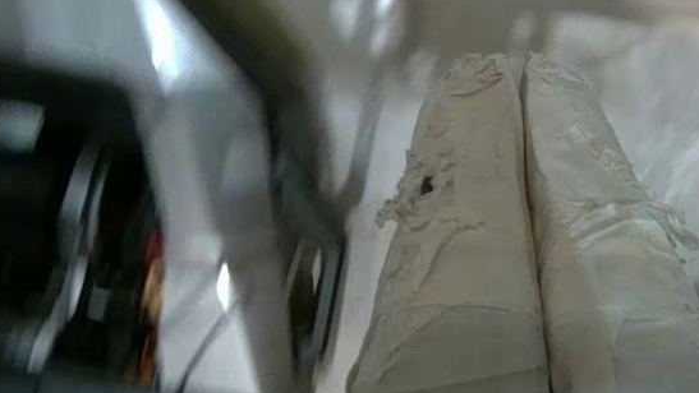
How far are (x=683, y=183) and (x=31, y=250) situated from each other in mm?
636

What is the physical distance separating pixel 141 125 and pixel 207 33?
0.081 metres

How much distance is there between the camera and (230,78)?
1.945 ft

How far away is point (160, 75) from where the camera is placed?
584mm

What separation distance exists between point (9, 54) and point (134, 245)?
0.764ft

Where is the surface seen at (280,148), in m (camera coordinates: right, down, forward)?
(-0.059, -0.043, 0.725)

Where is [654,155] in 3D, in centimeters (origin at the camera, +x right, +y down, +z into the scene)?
(31.8, -4.3, 83.2)

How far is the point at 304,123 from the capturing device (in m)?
0.841

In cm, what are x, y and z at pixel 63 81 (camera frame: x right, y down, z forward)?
(-19.8, -8.2, 59.6)

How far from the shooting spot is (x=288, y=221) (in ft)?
2.391

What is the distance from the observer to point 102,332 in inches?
30.95

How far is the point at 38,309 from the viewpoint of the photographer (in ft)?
2.586

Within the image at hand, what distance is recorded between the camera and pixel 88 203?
73.6cm

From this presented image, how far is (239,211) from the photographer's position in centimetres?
65.1

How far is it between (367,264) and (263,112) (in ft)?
1.148

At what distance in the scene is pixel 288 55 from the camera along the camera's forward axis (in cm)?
82.3
